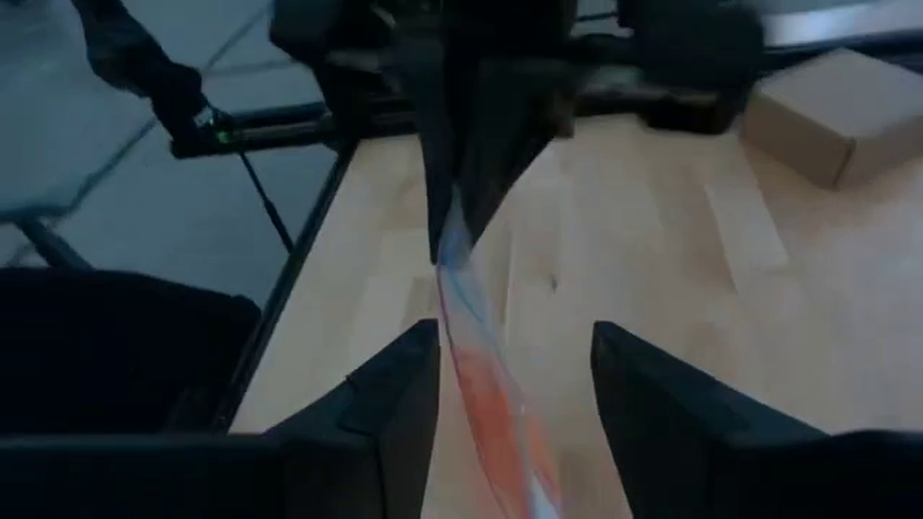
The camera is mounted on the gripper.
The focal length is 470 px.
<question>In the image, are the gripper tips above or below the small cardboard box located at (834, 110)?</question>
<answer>Below</answer>
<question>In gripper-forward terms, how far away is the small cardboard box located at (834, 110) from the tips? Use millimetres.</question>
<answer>303 millimetres</answer>
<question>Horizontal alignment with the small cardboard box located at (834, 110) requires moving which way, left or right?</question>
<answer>Right</answer>
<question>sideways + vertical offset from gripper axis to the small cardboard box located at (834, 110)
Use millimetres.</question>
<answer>Right: 289 millimetres, then up: 38 millimetres</answer>
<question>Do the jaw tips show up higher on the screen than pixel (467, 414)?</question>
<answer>Yes</answer>
